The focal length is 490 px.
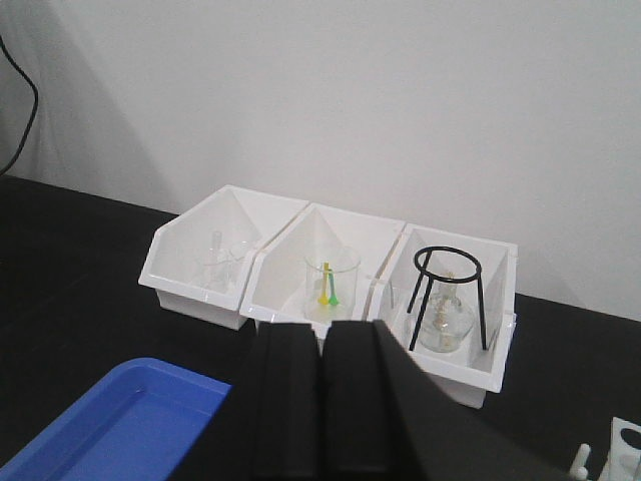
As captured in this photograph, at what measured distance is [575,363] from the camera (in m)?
0.654

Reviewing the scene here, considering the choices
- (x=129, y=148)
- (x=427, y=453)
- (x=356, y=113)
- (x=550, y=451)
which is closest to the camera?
(x=427, y=453)

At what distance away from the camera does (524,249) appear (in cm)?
76.6

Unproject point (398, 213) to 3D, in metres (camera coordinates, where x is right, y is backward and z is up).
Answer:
(0.128, -0.822, 0.020)

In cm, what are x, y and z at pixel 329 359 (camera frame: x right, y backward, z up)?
(0.2, -10.2, -2.7)

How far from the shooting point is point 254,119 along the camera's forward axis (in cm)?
84.9

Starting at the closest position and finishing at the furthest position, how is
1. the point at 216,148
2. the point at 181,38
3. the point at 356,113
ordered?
1. the point at 356,113
2. the point at 181,38
3. the point at 216,148

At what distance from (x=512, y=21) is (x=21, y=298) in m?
0.791

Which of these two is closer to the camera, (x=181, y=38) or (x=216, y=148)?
(x=181, y=38)

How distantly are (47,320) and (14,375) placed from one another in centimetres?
10.9

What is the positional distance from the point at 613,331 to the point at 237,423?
0.778 metres

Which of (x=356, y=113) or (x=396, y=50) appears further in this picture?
(x=356, y=113)

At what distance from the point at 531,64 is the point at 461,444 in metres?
0.687

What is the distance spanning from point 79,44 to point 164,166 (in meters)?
0.266

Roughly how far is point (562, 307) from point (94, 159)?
0.919 metres

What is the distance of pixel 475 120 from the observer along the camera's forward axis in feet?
2.343

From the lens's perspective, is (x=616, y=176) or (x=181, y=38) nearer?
(x=616, y=176)

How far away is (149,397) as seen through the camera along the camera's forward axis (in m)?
0.573

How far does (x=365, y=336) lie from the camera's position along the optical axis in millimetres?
111

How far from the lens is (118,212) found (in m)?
1.004

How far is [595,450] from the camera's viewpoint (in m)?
0.534

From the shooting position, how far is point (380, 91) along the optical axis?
74.8 centimetres

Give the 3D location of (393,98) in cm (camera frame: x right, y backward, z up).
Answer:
(10.8, -74.4, 19.2)
